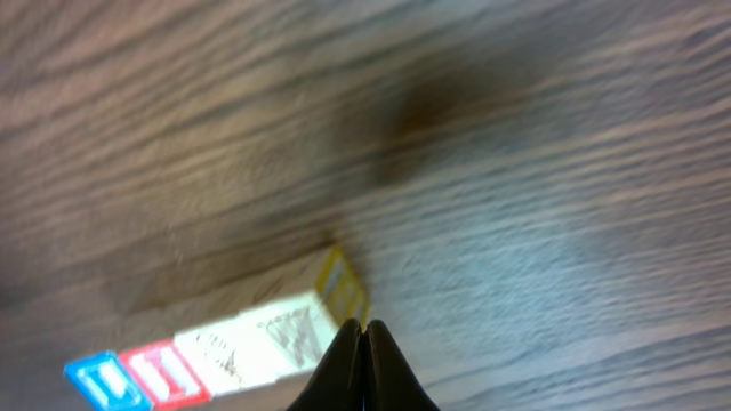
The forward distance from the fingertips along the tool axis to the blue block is 3.2 cm.
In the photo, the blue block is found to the left of the gripper.
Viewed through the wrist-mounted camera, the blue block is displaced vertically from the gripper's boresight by 5.2 cm down.
